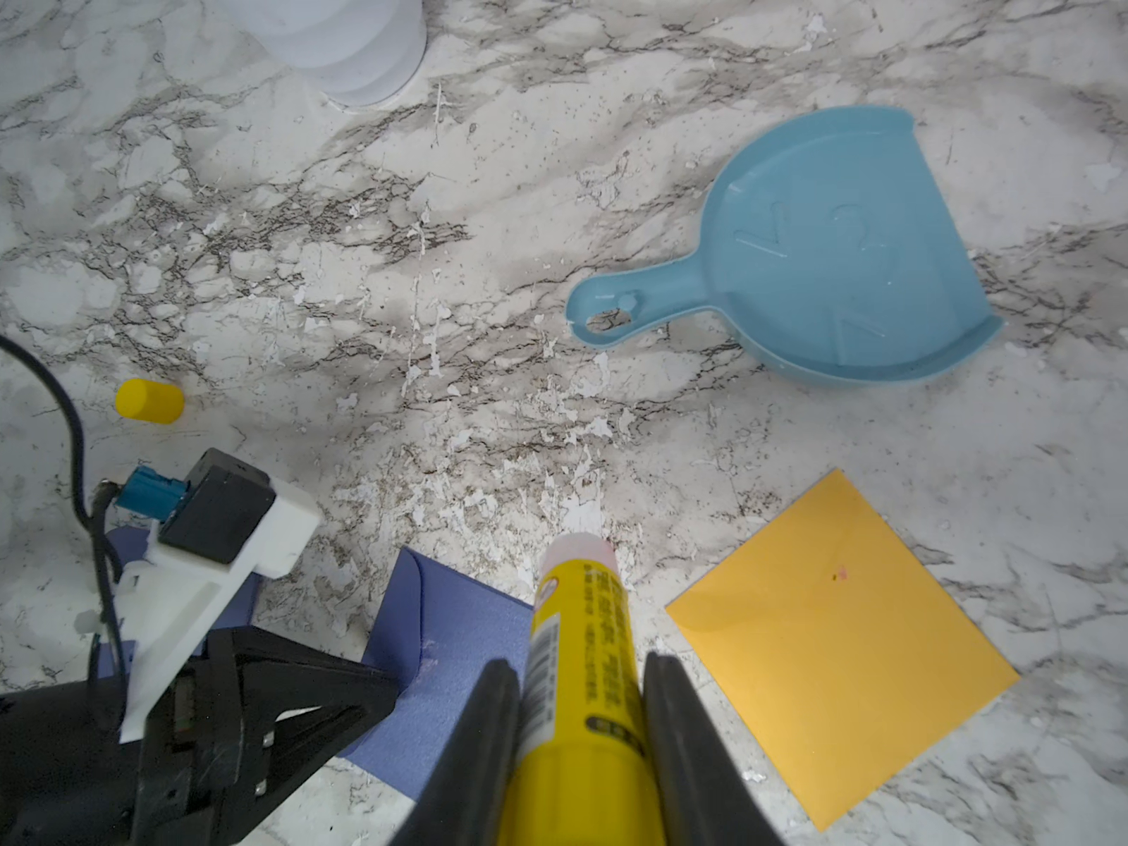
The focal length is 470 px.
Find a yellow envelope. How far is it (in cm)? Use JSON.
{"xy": [850, 662], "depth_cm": 22.2}
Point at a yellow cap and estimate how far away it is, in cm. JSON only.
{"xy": [145, 400], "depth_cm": 30.7}
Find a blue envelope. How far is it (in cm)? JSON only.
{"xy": [446, 624], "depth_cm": 26.3}
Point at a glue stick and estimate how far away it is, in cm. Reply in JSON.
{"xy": [582, 797], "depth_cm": 5.8}
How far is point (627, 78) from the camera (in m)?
0.303
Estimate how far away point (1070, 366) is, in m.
0.226
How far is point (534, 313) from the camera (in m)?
0.287
